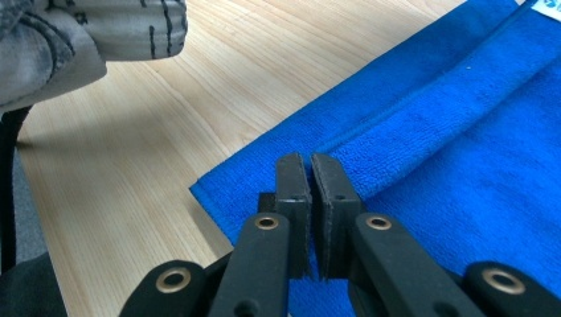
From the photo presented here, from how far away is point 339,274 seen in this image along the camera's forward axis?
7.8 cm

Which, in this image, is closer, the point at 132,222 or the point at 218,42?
the point at 132,222

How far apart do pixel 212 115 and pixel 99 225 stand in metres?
0.101

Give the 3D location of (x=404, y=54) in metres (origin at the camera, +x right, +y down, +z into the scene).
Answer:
(0.098, -0.082, 0.226)

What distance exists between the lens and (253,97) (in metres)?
0.221

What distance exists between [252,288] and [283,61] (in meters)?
0.221

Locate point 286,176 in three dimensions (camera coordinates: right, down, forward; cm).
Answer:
(0.2, 0.6, 9.0)

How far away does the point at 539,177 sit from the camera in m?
0.164

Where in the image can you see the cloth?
[463,132]

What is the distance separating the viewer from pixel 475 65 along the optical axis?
18.5 cm

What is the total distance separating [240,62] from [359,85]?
0.343 ft

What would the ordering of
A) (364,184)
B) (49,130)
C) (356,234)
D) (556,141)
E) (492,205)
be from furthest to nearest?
(49,130) → (556,141) → (492,205) → (364,184) → (356,234)

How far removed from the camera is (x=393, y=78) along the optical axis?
211mm

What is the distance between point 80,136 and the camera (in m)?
0.212

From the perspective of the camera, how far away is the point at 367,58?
0.236 meters

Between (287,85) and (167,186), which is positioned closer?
(167,186)

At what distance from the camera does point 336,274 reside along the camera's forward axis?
7.8 cm

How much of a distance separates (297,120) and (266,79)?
6.0 centimetres
